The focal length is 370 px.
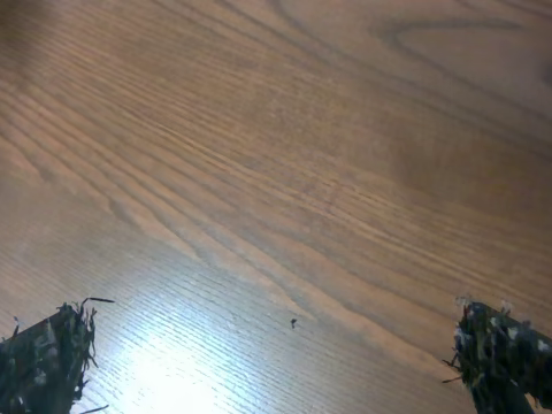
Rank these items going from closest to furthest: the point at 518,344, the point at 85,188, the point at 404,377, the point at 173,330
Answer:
the point at 518,344 < the point at 404,377 < the point at 173,330 < the point at 85,188

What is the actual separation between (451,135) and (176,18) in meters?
0.265

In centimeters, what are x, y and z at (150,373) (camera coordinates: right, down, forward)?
(-10.7, 14.1, 31.3)

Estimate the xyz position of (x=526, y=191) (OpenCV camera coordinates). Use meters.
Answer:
(0.193, -0.012, 0.293)

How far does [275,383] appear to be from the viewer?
300 millimetres

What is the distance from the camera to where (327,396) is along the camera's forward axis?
0.295 metres

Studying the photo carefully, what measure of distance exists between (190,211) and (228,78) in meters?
0.123

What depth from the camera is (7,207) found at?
1.135 ft

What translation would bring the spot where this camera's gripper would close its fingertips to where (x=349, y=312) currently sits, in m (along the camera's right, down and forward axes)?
(0.061, 0.049, 0.204)

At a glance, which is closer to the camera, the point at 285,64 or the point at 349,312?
the point at 349,312

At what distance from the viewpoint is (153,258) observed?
1.060ft

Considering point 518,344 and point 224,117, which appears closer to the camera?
point 518,344

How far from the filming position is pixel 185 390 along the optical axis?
12.13 inches

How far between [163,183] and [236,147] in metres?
0.072

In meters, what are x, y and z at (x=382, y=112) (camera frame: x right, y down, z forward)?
(0.088, -0.079, 0.312)

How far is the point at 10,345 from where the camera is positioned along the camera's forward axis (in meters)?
0.073

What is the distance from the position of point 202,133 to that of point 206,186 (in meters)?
0.048

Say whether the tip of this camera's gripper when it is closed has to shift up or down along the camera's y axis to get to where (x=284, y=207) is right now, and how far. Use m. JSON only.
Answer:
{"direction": "up", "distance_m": 0.034}

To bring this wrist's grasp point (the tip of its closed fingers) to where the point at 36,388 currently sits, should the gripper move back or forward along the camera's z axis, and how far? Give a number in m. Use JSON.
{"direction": "back", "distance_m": 0.019}

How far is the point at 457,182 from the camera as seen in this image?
0.982 feet

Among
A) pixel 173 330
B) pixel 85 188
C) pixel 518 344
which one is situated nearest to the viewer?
pixel 518 344

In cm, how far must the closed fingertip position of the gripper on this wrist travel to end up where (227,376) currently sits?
23.8

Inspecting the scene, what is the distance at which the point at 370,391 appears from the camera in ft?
0.955

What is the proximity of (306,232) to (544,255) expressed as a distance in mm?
180

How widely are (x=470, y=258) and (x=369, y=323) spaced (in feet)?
0.305

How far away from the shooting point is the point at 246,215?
12.48 inches

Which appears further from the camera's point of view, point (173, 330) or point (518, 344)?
point (173, 330)
